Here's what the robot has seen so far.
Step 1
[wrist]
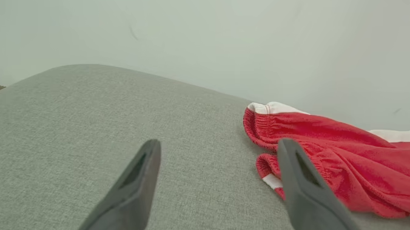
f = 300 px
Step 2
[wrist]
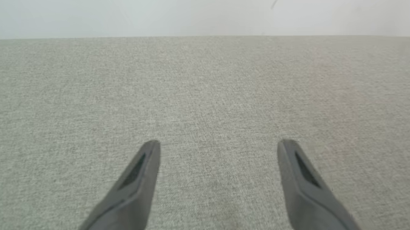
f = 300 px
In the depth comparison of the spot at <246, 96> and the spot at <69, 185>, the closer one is the spot at <69, 185>.
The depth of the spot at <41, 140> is 17 cm.
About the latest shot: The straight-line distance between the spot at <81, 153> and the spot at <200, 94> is 9 cm.
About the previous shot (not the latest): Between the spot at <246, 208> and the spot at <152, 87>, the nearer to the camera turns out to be the spot at <246, 208>.
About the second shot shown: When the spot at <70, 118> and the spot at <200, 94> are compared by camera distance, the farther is the spot at <200, 94>.
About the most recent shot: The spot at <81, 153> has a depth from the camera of 17 cm.
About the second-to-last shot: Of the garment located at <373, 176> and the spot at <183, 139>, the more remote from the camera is the spot at <183, 139>.
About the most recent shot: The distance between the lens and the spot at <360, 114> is 22 cm.
